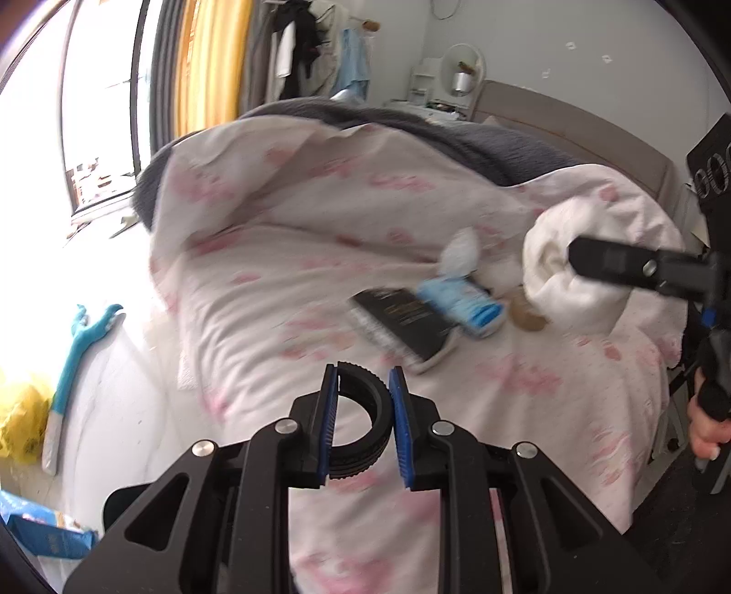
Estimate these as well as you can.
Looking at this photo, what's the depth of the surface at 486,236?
Approx. 304 millimeters
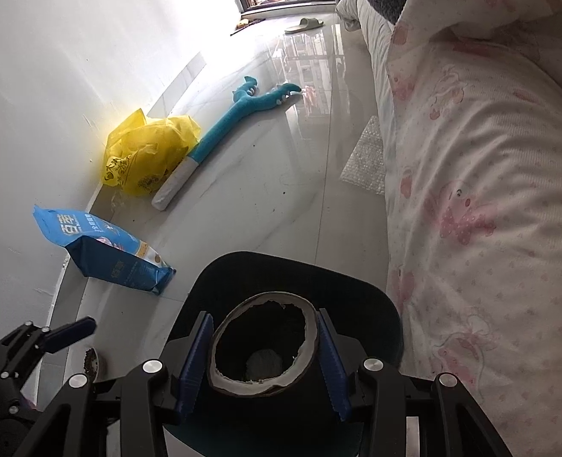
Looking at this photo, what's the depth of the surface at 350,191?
Approx. 623 millimeters
